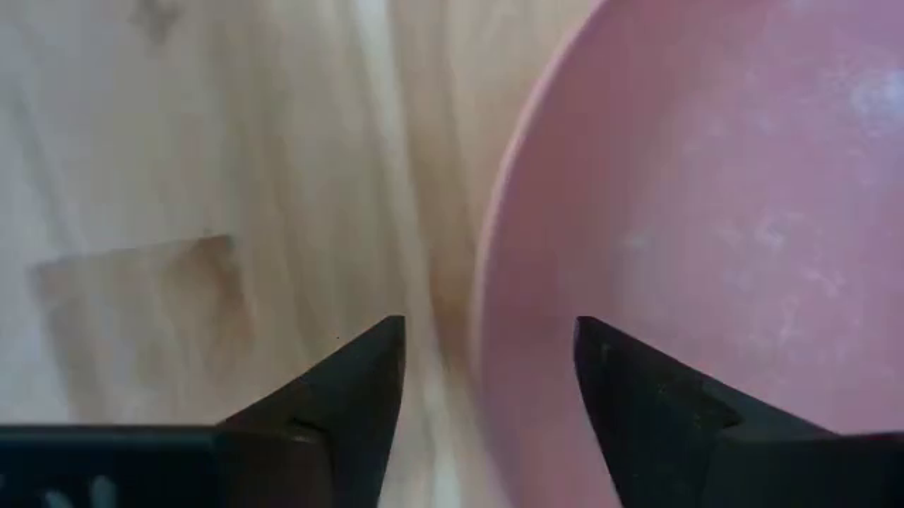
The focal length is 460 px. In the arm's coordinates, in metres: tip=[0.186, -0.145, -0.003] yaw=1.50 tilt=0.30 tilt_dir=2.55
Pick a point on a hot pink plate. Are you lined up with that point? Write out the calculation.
Hot pink plate: pixel (698, 225)
Where the gripper would land: (490, 330)
Gap right in the image ≈ 0.065 m
Gap up in the image ≈ 0.026 m
Image right, in the arm's axes = (cos(yaw), sin(yaw)) = (cos(1.50), sin(1.50)) = (0.071, 0.997)
Image up, in the arm's axes = (-sin(yaw), cos(yaw)) = (-0.997, 0.071)
Move = gap right × image right + gap up × image up = 0.065 × (0.071, 0.997) + 0.026 × (-0.997, 0.071) = (-0.021, 0.067) m
New position = tip + move = (0.186, -0.145) + (-0.021, 0.067) = (0.165, -0.078) m
Length of the move = √((-0.021)² + 0.067²) = 0.070 m
Lined up (within 0.02 m)? 0.070 ≥ 0.02, so no
